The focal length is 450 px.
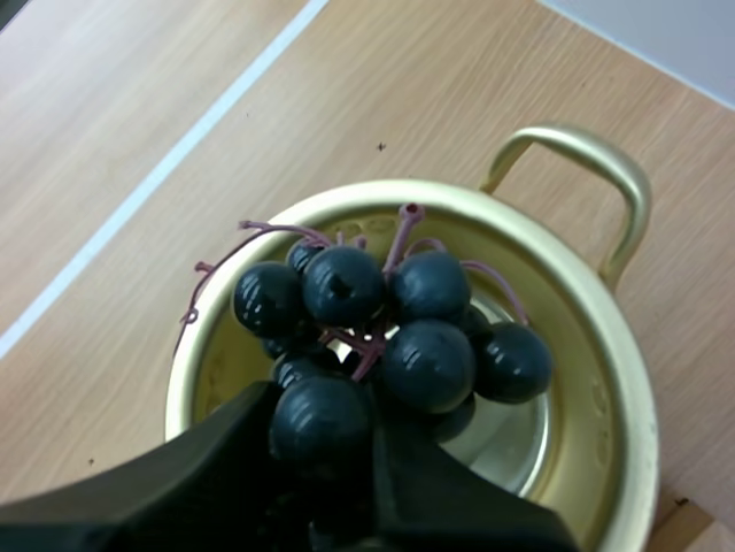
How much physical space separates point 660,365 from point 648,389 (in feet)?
0.265

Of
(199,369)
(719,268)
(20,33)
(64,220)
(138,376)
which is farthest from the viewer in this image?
(20,33)

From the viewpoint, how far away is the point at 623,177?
0.404 feet

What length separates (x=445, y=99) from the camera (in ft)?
0.806

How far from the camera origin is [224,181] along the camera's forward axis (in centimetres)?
27.2

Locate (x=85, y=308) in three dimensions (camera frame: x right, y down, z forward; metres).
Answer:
(-0.179, 0.018, 0.277)

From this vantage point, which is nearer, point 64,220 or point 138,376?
point 138,376

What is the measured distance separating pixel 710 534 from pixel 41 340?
1.165ft

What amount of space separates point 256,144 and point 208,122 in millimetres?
41

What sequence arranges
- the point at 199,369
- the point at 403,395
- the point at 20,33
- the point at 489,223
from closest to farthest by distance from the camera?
1. the point at 403,395
2. the point at 489,223
3. the point at 199,369
4. the point at 20,33

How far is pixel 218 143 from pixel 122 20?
147 mm

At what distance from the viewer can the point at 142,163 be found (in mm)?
291

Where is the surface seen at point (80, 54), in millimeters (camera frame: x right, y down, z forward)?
(-217, -169, 331)

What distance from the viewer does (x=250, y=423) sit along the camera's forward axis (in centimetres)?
9.6

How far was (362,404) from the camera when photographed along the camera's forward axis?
95 mm

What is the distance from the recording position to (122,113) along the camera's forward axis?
1.006 feet

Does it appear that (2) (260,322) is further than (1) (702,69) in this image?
No

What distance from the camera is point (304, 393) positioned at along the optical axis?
93 mm

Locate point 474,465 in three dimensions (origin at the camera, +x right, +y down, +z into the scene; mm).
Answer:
(45, 80, 191)

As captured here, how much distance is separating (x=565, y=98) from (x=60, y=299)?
0.324 m

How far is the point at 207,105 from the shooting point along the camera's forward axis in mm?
289

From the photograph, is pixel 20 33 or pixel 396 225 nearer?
pixel 396 225
